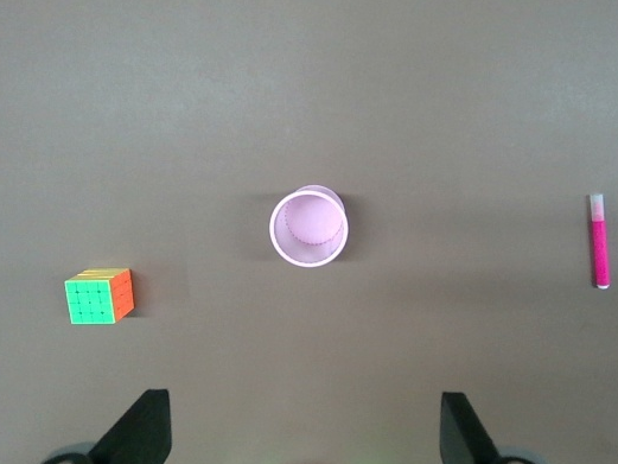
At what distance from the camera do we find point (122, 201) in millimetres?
648

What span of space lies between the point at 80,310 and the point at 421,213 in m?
0.473

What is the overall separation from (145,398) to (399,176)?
51.3 centimetres

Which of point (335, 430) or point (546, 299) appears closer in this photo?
point (546, 299)

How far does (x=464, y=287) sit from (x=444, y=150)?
0.191 m

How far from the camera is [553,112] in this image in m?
0.576

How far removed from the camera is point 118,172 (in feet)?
2.104

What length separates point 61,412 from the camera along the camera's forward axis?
71.7cm

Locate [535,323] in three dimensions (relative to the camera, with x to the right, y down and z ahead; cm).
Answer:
(32.0, 12.9, 62.6)

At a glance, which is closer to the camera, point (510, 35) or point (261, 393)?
point (510, 35)

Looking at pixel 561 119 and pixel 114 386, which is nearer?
pixel 561 119

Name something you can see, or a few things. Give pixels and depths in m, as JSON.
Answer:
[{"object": "pink cup", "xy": [309, 226], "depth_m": 0.621}]

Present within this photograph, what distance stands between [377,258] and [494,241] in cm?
15.9

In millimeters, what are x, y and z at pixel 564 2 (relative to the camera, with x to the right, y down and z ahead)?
(314, -282, 553)

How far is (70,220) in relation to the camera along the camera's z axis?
0.659 metres

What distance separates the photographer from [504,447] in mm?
664

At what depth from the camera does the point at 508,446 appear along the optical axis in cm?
66.3

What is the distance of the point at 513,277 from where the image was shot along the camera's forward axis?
61.8 cm
